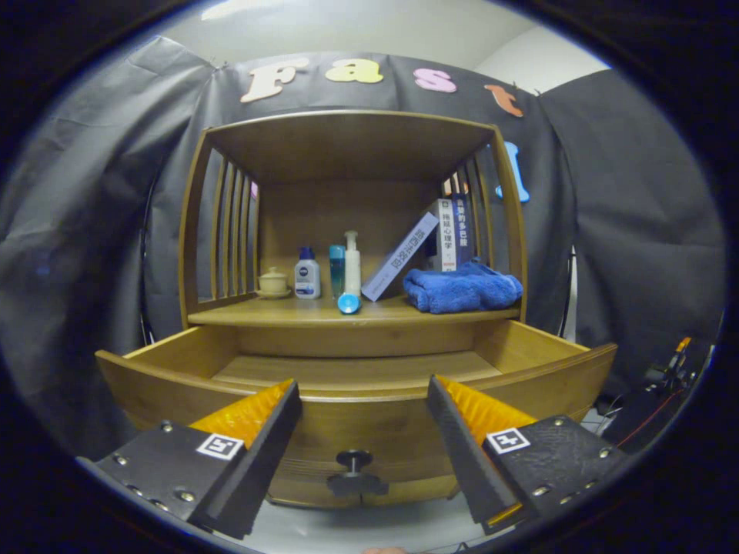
[INFO] 3D dist point (175, 256) to point (241, 185): 12.9 in
[INFO] 3D dist point (191, 366) to point (166, 355): 2.5 in
[INFO] 3D dist point (480, 136) to point (230, 442): 22.5 in
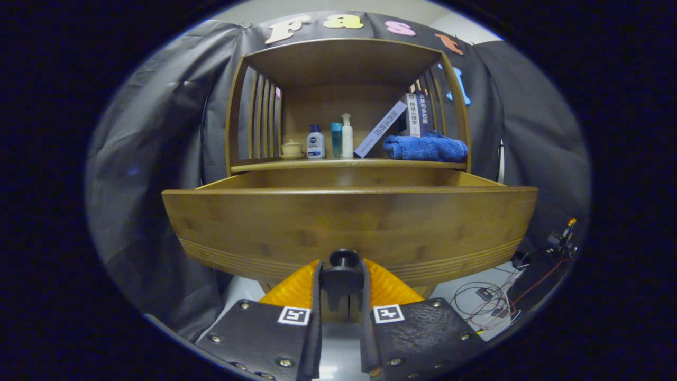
[INFO] 3D dist point (410, 296) to point (439, 93): 21.3 in
[INFO] 3D dist point (267, 204) to point (248, 162): 12.3 in
[INFO] 3D dist point (434, 138) to point (437, 119): 7.0 in
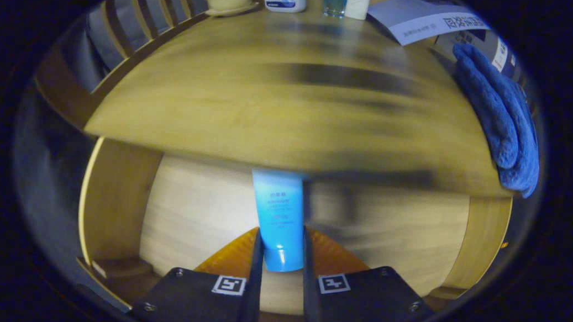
[INFO] 3D dist point (371, 146) to point (171, 90): 5.1 in
[INFO] 3D dist point (336, 232) to point (315, 93): 6.1 in
[INFO] 3D dist point (321, 61) to point (360, 58): 1.4 in
